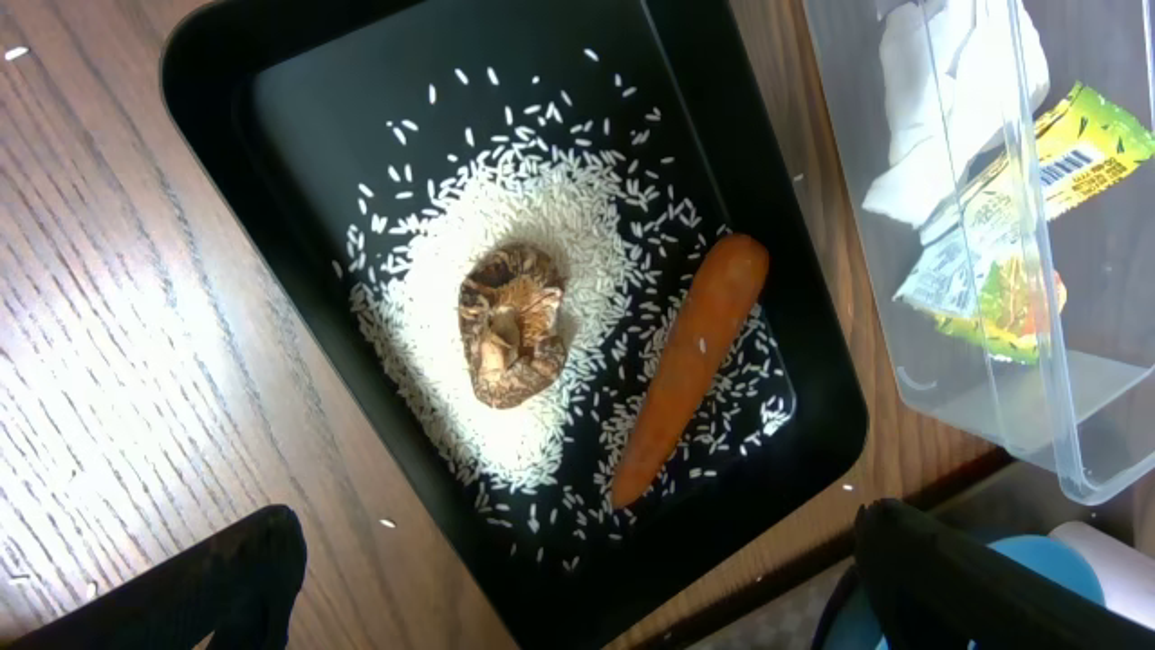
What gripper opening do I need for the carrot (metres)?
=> 0.023 m wide.
